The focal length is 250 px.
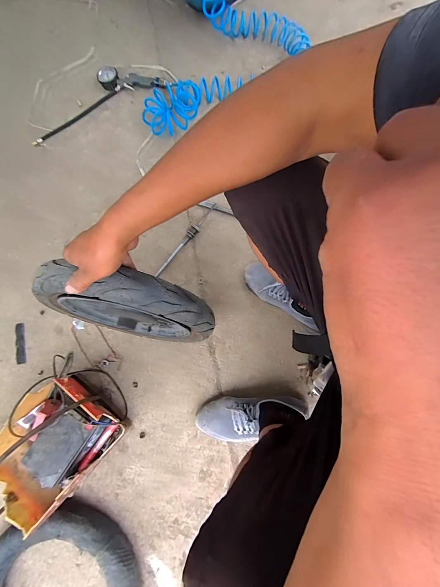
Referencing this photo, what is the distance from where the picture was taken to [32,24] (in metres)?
0.882

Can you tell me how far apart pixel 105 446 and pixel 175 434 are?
170mm

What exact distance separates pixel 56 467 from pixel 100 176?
31.20 inches

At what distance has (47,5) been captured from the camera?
0.893 metres

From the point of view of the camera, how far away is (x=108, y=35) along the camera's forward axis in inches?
34.75

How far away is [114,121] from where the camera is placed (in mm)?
849

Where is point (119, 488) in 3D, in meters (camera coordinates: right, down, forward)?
(-0.248, 0.482, 0.628)

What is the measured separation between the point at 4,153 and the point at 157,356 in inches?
31.89

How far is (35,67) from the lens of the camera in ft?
2.835

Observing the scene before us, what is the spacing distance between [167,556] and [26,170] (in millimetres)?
1145

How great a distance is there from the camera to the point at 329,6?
829 mm

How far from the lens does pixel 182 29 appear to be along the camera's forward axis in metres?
0.873

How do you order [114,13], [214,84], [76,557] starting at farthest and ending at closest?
[114,13] → [214,84] → [76,557]

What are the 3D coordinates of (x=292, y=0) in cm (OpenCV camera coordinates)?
(24.0, -97.3, 84.4)

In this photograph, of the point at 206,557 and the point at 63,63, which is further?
the point at 63,63

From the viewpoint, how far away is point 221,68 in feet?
2.754

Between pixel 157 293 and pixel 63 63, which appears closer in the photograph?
pixel 157 293

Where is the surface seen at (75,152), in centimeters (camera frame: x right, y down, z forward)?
(-46.5, -45.6, 82.0)

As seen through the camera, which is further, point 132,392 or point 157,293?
point 132,392

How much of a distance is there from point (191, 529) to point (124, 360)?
1.420ft

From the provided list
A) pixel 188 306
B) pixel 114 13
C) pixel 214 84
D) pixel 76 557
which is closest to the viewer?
pixel 188 306

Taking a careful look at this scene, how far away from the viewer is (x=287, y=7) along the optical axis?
86.2 cm

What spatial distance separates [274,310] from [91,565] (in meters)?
0.752
